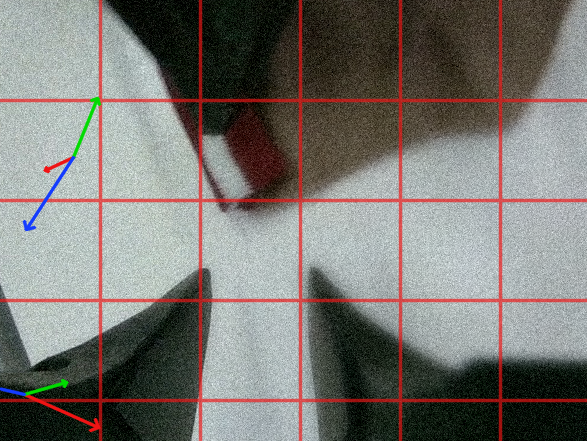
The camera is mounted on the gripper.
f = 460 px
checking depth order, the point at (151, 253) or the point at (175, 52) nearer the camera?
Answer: The point at (175, 52) sits closer.
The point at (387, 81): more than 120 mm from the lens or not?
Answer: Yep.
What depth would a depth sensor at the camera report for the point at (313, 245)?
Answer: I'd estimate 215 mm.
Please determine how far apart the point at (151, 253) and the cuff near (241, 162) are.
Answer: They're about 72 mm apart.
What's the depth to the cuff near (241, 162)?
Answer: That's 193 mm.
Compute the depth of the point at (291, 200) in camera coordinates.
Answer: Roughly 213 mm.
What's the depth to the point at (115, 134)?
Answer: It's 220 mm away.
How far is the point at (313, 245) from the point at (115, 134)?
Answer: approx 109 mm
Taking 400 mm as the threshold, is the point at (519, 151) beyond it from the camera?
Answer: Nope.
